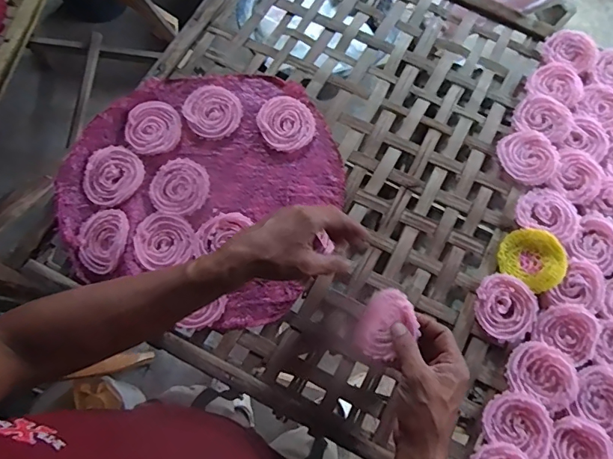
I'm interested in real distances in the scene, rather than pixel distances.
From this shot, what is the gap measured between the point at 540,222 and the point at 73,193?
580 millimetres

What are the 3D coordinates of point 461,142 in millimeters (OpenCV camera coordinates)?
(209, -117, 601)

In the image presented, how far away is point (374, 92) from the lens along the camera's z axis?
24.46 inches

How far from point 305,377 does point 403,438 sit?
14.0 cm

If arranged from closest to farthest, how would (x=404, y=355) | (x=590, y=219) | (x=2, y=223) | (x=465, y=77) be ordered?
(x=404, y=355)
(x=590, y=219)
(x=465, y=77)
(x=2, y=223)

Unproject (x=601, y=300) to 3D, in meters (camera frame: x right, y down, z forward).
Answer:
(0.352, 0.085, 0.525)

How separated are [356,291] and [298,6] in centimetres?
42.1

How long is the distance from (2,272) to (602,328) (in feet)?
2.851

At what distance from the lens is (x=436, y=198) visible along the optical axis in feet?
1.890

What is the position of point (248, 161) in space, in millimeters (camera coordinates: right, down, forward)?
(-75, -87, 589)

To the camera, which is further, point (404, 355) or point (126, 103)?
point (126, 103)

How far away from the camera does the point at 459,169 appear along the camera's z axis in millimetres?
588

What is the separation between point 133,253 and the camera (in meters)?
0.542

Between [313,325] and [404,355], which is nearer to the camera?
[404,355]

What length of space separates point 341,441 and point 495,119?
460 mm

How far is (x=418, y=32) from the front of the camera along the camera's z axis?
0.645 metres

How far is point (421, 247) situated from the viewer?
565 mm

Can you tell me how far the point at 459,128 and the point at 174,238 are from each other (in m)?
0.401

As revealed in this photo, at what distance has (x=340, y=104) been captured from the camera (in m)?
0.614

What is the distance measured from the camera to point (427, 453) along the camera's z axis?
39.9 centimetres

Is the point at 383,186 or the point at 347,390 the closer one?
the point at 347,390

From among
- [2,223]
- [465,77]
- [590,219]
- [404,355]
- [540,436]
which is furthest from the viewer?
[2,223]

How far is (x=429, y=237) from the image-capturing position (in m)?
0.560
